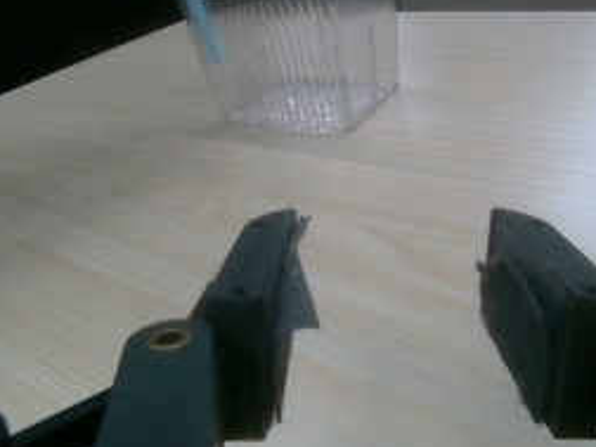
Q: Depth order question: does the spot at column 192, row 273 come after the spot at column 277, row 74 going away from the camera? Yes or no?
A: no
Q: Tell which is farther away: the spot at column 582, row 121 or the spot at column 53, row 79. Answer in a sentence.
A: Measured from the camera, the farther of the spot at column 582, row 121 and the spot at column 53, row 79 is the spot at column 53, row 79.
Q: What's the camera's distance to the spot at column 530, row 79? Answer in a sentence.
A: Looking through the camera, the spot at column 530, row 79 is about 31.6 cm away.
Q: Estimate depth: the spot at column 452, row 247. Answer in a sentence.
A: As far as I can tell, the spot at column 452, row 247 is 20.2 cm from the camera.
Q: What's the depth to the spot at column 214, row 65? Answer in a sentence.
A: From where the picture was taken, the spot at column 214, row 65 is about 32.3 cm away.
